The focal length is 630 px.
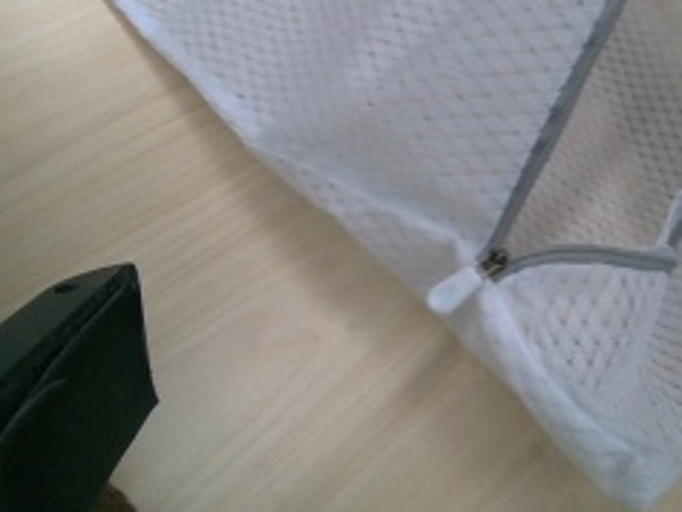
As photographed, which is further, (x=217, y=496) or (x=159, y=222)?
(x=159, y=222)

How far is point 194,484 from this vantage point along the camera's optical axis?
0.217 metres

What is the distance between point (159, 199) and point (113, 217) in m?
0.019

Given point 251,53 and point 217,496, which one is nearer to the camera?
point 217,496

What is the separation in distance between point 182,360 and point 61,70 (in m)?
0.148

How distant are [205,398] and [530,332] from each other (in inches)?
4.64

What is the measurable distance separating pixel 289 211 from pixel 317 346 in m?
0.061

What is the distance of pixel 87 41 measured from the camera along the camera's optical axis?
29.3 centimetres

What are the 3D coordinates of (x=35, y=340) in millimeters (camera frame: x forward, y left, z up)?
(68, 32, -9)

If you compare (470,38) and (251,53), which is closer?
(470,38)

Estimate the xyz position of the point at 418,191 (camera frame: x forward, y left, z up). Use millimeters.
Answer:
(216, -27, 22)

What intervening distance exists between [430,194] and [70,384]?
0.520 ft

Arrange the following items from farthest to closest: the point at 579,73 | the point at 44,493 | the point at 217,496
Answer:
the point at 217,496 > the point at 579,73 > the point at 44,493

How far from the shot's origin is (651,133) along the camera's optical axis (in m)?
0.302

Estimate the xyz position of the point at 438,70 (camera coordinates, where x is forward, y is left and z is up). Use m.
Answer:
(0.209, -0.033, 0.063)

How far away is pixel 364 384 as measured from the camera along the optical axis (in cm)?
23.9

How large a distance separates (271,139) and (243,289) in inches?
2.49

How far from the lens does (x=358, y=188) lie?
0.231 metres

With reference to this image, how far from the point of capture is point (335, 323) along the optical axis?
24.8cm

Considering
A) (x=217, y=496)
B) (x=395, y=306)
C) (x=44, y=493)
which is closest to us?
(x=44, y=493)

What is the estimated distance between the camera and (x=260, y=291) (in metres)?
0.250

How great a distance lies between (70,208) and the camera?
256mm

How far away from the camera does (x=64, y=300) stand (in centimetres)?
7.7
